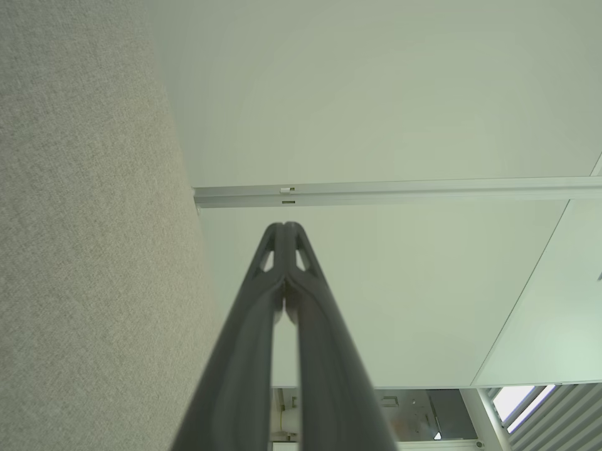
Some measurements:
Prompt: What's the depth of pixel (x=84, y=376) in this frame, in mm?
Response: 183 millimetres

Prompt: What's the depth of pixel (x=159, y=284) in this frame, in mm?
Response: 288 millimetres

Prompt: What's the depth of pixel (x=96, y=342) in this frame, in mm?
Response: 195 millimetres

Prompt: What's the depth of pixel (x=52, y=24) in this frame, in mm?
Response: 159 millimetres

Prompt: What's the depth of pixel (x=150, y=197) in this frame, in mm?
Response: 274 millimetres

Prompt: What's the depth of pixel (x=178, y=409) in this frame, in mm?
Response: 319 millimetres

